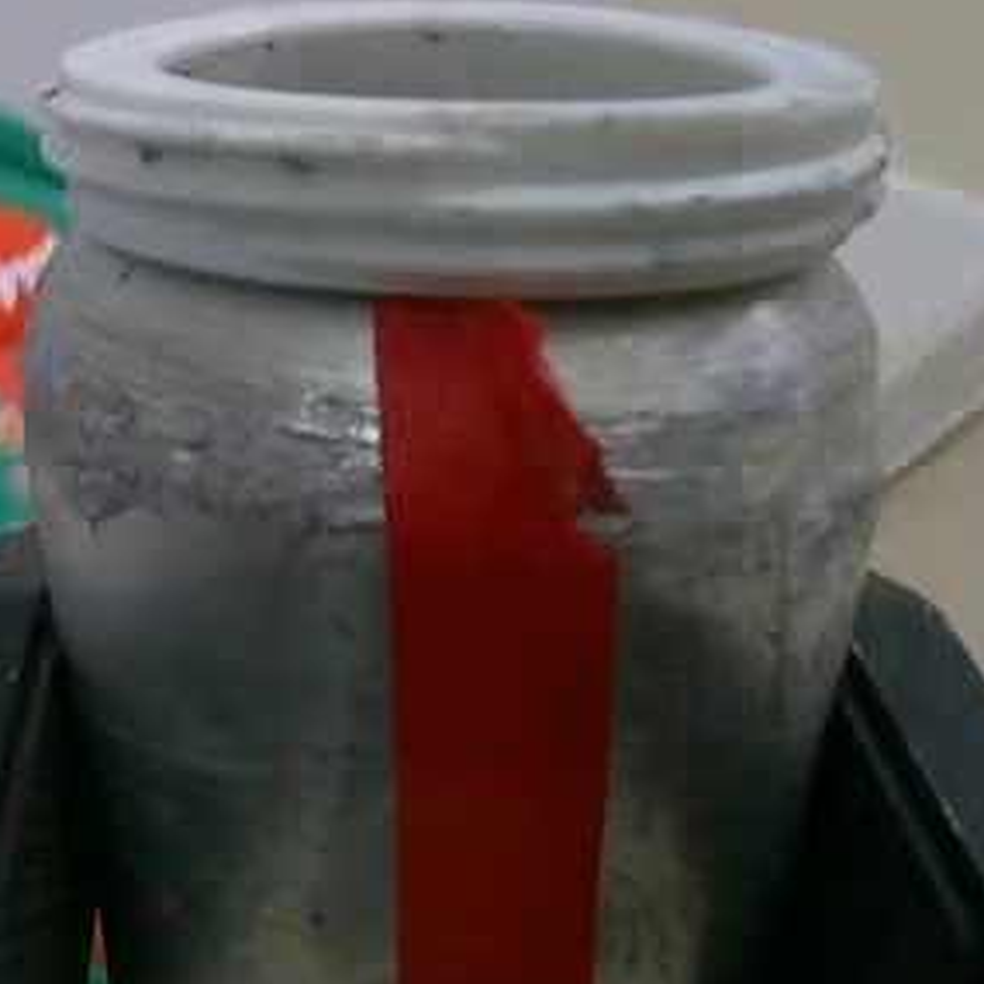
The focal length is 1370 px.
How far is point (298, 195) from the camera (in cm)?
5.7
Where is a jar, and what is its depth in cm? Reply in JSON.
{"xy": [454, 678], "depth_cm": 6.1}
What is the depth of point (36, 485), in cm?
7.1
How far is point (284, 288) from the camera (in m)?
0.060
